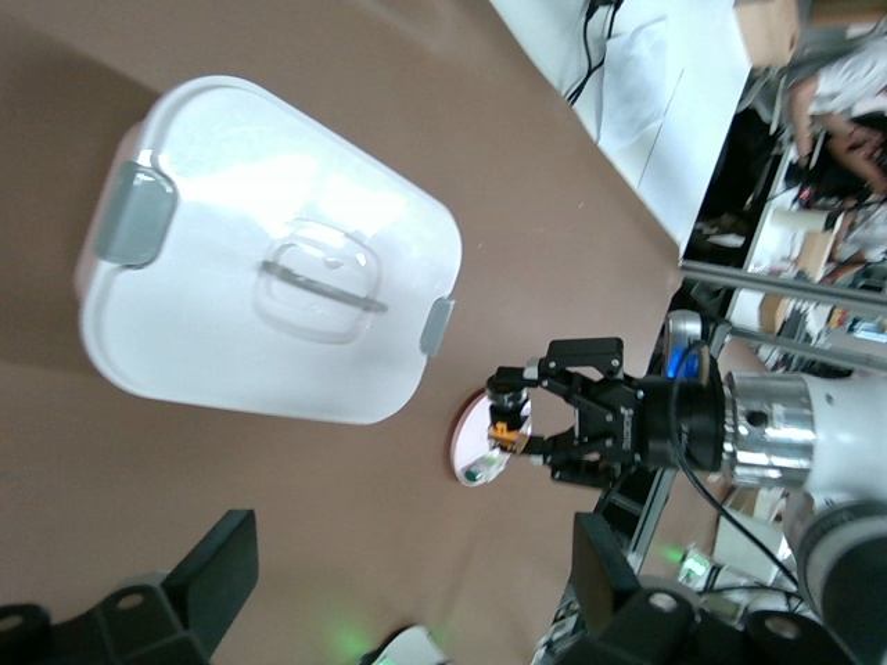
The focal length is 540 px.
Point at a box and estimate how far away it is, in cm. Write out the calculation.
Location: (264, 306)
Opposite edges: (222, 408), (320, 124)
Apparent span = √((320 - 222)² + (408 - 124)²) = 300 px
Actual span ≈ 23.6 cm
Distance from the camera = focal length × actual span / apparent span = 540 × 23.6 / 300 = 42.5 cm
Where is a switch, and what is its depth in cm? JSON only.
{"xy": [506, 438], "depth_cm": 47.2}
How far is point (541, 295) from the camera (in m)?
0.979
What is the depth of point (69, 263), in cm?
45.1
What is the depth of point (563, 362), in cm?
44.2
